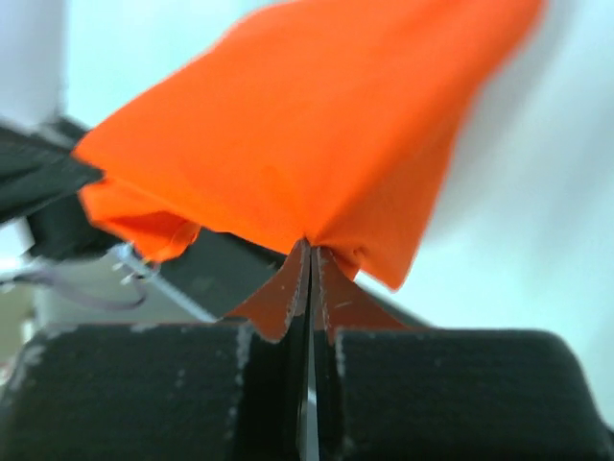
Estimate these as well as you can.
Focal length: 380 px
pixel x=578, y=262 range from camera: 28.5 cm.
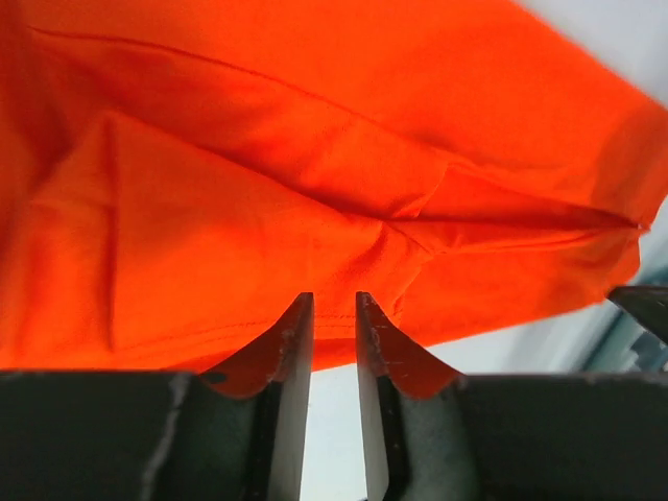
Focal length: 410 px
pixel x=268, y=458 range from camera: 6.0 cm.
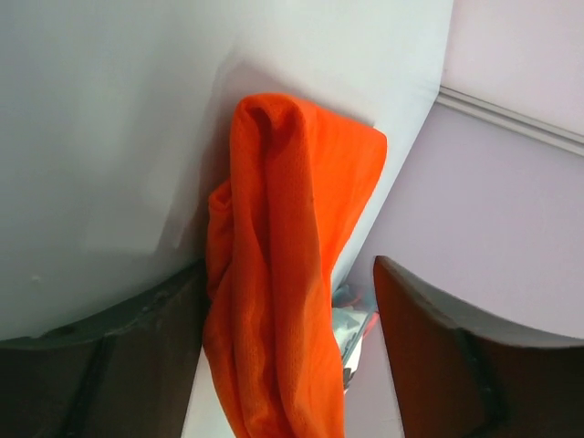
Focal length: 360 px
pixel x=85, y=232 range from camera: 8.6 cm.
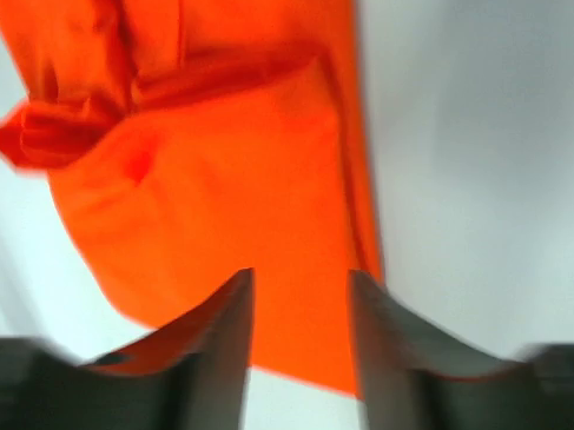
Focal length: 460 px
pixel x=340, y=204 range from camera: 20.8 cm.
